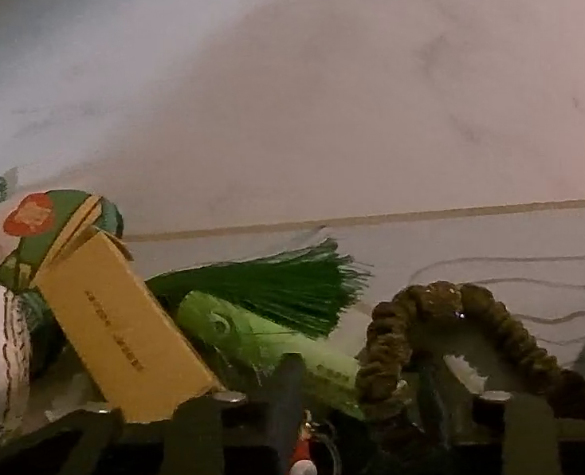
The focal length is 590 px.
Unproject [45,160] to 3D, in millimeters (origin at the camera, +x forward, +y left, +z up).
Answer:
(293, 131, 39)

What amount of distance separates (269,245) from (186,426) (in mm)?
137

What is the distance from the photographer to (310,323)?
19.3cm

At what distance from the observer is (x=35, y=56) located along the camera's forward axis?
1.197ft

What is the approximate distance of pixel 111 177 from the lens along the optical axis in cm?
26.9

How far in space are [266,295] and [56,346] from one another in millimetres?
80

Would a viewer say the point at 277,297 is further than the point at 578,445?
Yes

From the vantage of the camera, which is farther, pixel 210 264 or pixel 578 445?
pixel 210 264

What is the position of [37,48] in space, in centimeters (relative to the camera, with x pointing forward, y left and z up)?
(37.2, 17.9, 12.8)

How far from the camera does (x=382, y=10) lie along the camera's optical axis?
0.292 metres

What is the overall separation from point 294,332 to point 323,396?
0.023 meters

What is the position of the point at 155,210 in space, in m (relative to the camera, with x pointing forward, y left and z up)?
(0.249, 0.059, 0.011)

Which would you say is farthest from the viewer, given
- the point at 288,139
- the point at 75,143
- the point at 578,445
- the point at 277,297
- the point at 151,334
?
the point at 75,143

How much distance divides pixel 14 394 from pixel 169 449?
3.75 inches

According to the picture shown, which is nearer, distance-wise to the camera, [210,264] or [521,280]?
[521,280]

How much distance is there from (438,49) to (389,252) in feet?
0.374

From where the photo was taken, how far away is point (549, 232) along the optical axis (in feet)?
0.637

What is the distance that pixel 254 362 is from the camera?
18.1 cm

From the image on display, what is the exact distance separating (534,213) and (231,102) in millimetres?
149

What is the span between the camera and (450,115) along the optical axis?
0.237 meters

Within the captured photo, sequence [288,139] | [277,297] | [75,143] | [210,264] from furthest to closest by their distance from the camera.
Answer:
[75,143] > [288,139] > [210,264] > [277,297]

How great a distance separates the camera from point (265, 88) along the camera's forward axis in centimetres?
27.8

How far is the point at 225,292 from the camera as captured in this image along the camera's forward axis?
20.6cm
